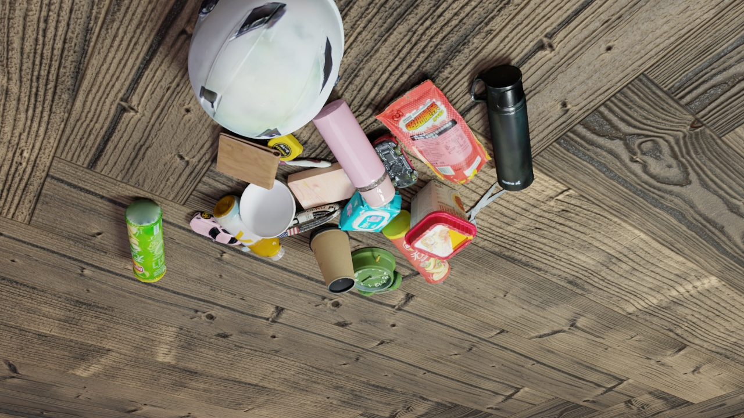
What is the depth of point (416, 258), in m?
1.15
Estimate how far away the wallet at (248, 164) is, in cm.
98.4
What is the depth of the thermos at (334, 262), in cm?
115.9
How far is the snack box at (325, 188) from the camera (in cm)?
105.3
